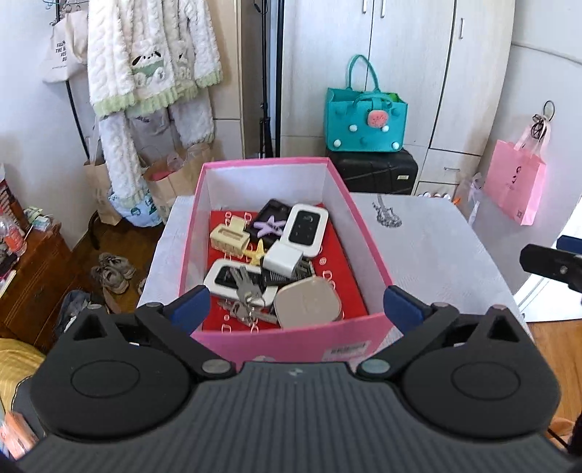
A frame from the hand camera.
Of the white cloth located at (429,247) and the pink box located at (291,346), which is a longer way from the camera?

the white cloth

Estimate the camera's range to the keys located at (247,295).

32.7cm

Does the camera see the surface at (97,102) from a shorter distance than the surface at (222,8)? Reply YES or NO.

YES

What's the additional depth of the surface at (304,29) compared with the surface at (282,282)?

48.2cm

